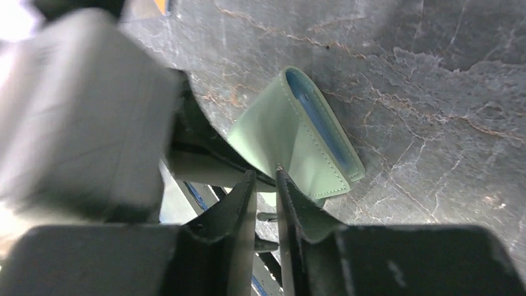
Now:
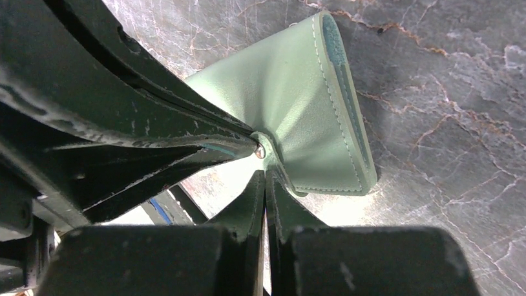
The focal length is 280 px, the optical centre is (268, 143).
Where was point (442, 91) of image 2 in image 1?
[369, 83]
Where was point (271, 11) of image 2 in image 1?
[267, 43]
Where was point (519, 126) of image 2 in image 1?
[415, 101]
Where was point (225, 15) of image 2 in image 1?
[241, 49]
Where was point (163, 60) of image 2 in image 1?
[207, 86]
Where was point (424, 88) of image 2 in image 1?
[358, 82]
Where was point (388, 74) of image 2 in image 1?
[337, 76]
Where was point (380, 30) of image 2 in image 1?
[327, 46]
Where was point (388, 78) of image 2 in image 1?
[337, 78]
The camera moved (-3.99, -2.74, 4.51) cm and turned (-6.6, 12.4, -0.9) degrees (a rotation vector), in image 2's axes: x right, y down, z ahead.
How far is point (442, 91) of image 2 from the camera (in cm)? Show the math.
In image 1: (369, 83)
Lens distortion: small
With the camera's turn undone = (369, 83) rotated by (6.6, -12.4, 0.9) degrees = (308, 53)
Shift in x = 308 - 442 = -134 px
Pixels from centre = 308 - 268 = 40 px
Depth = (focal length · move right - pixels from centre · move ahead) / shift = (280 · (-3.99) - 40 · 4.51) / (-134) = (-1117.2 - 180.4) / (-134) = -1297.6 / (-134) = 9.7 cm
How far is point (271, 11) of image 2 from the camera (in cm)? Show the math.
In image 1: (267, 43)
Lens distortion: small
With the camera's turn undone = (267, 43) rotated by (6.6, -12.4, 0.9) degrees = (206, 1)
Shift in x = 206 - 271 = -65 px
Pixels from centre = 206 - 268 = -62 px
Depth = (focal length · move right - pixels from centre · move ahead) / shift = (280 · (-3.99) - (-62) · 4.51) / (-65) = (-1117.2 - (-279.62)) / (-65) = -837.58 / (-65) = 12.9 cm
